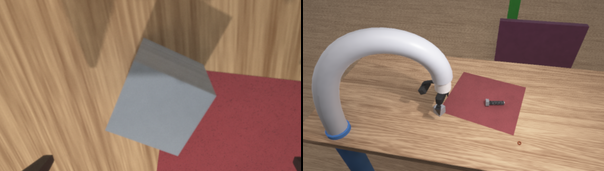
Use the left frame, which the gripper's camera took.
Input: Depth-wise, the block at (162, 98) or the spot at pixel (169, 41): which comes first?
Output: the block at (162, 98)
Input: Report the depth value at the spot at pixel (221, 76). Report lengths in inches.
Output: approximately 4.7 inches
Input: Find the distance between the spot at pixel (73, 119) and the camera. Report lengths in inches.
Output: approximately 5.6 inches
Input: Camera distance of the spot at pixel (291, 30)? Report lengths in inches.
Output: approximately 4.2 inches
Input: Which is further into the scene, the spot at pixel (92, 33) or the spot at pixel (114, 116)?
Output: the spot at pixel (92, 33)
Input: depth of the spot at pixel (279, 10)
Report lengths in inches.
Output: approximately 4.0 inches
